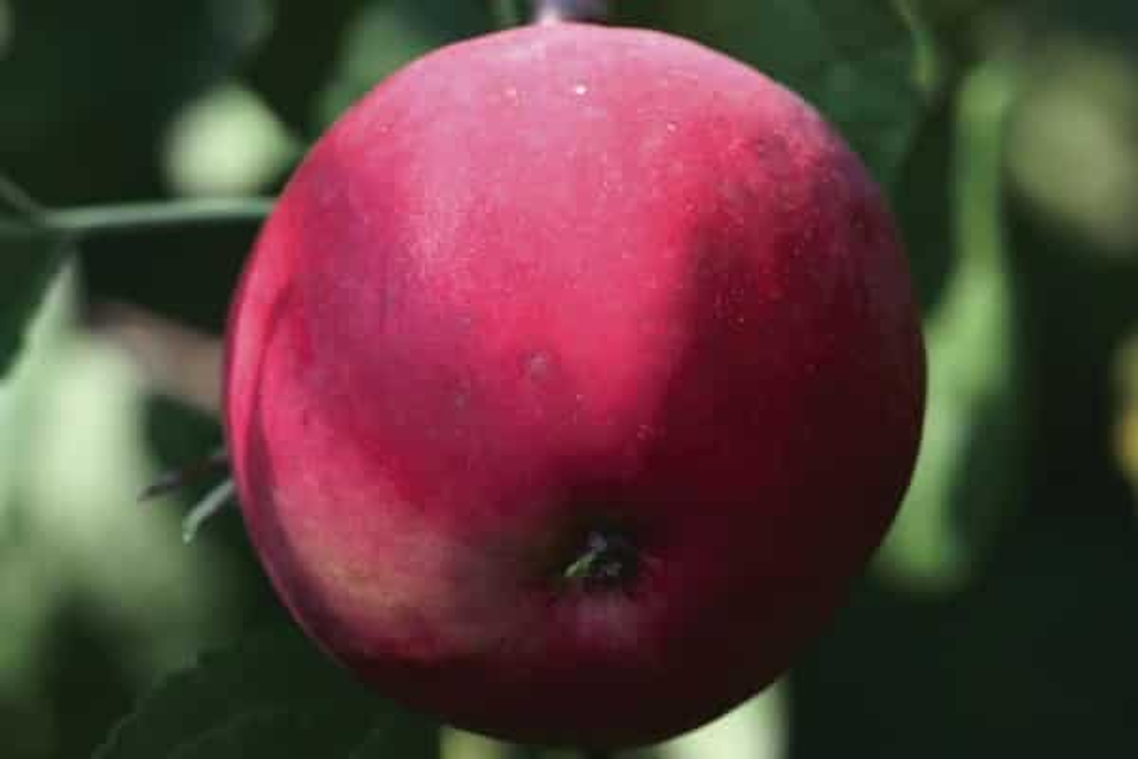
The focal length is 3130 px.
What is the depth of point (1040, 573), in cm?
47.2
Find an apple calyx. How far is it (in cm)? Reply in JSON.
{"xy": [604, 562], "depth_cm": 32.0}
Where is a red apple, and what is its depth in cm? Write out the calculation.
Pixel: (573, 384)
Opposite edges: (459, 720), (687, 42)
Span in the image = √((687 - 459)² + (720 - 42)²) = 715 px
Real span ≈ 7.3 cm
Depth = focal length · real span / span in the image = 3130 · 7.3 / 715 = 32.0 cm
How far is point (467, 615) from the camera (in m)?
0.32
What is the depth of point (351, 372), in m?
0.32
